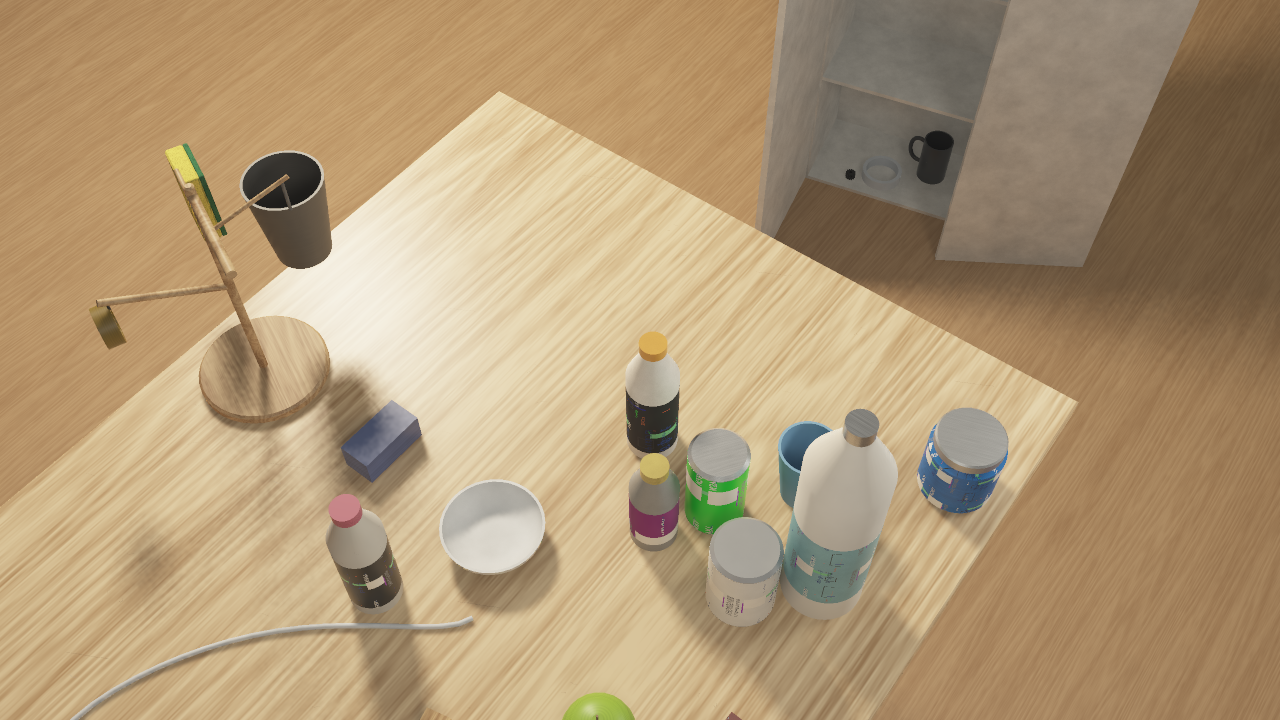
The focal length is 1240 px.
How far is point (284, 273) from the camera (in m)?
1.591
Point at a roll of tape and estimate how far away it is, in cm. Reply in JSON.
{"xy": [107, 326], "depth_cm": 129.8}
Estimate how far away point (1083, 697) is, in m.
2.230
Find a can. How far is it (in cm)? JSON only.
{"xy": [743, 571], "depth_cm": 122.1}
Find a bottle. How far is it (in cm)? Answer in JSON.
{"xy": [363, 556], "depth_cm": 121.4}
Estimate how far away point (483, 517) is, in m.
1.377
